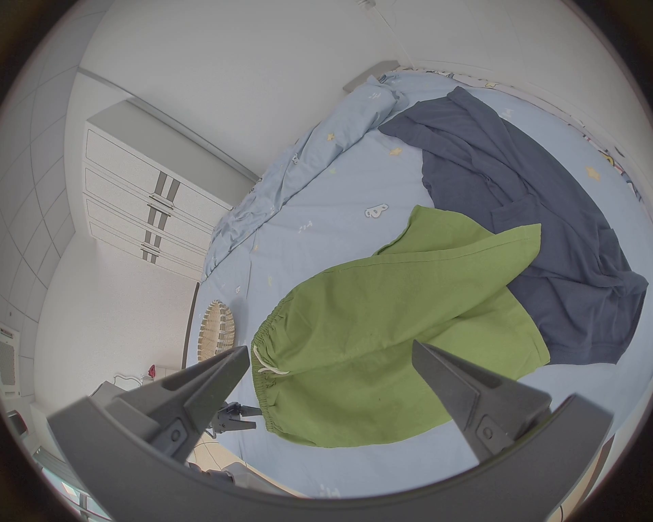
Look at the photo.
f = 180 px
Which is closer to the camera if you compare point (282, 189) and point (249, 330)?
Point (249, 330)

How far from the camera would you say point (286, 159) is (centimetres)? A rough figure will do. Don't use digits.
Seventy-two centimetres

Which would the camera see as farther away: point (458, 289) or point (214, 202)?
Point (214, 202)

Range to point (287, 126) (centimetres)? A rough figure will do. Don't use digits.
One hundred twenty-six centimetres

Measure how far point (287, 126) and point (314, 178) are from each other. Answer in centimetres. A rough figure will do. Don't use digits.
One hundred ten centimetres

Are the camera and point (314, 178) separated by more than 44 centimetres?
Yep

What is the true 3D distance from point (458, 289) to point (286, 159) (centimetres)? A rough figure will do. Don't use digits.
Eighty centimetres

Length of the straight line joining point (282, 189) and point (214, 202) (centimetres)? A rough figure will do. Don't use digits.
Ninety-four centimetres

